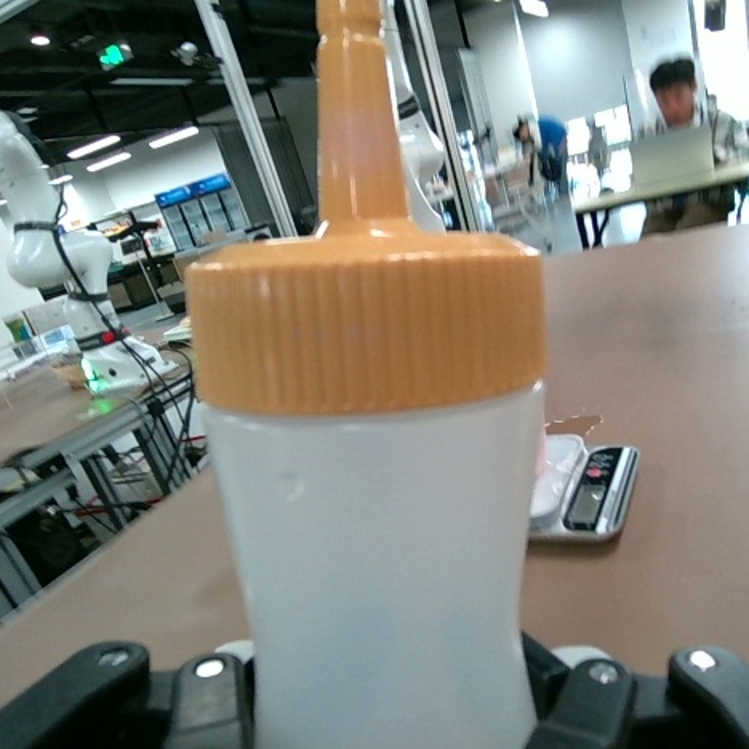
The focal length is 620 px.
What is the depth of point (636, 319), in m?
1.038
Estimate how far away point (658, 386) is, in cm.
77.7
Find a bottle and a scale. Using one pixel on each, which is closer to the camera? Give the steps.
Bottle: pixel (370, 351), depth: about 7.2 cm
Scale: pixel (583, 488), depth: about 56.7 cm
Depths: 7.2 < 56.7
Closer to the camera: bottle
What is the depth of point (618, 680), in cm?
10.7
